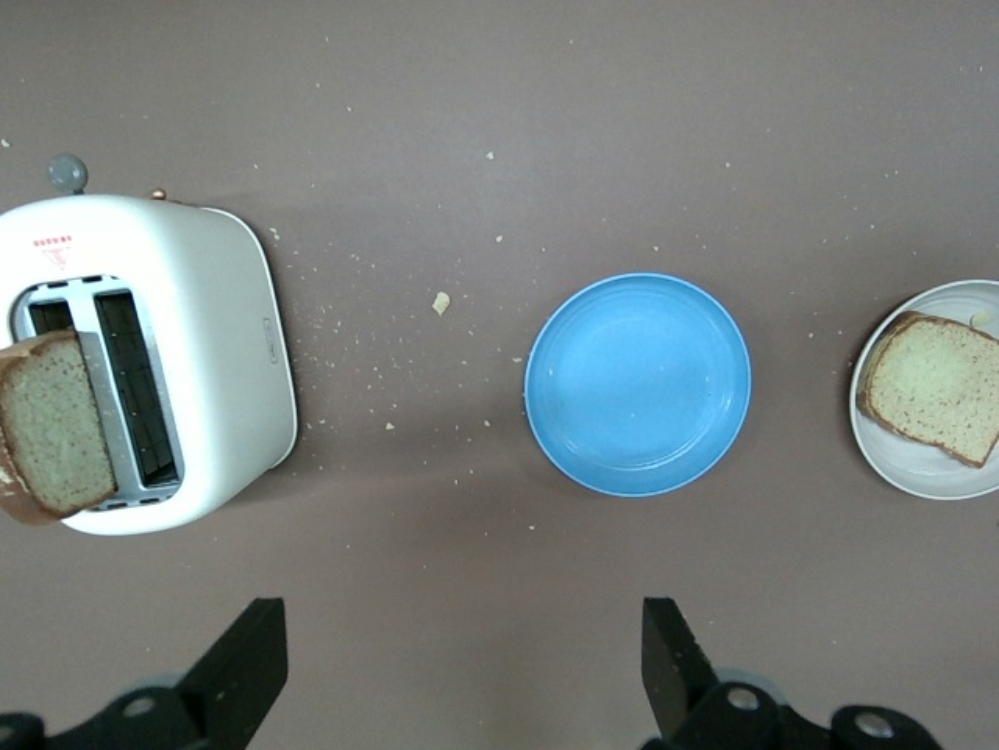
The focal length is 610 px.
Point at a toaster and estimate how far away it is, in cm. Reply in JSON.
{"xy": [161, 285], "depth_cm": 37.5}
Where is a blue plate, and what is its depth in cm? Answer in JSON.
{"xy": [636, 382], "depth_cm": 54.7}
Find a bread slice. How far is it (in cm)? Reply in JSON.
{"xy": [56, 472], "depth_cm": 35.1}
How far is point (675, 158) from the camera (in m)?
0.518
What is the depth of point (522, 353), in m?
0.547
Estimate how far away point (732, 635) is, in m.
0.598
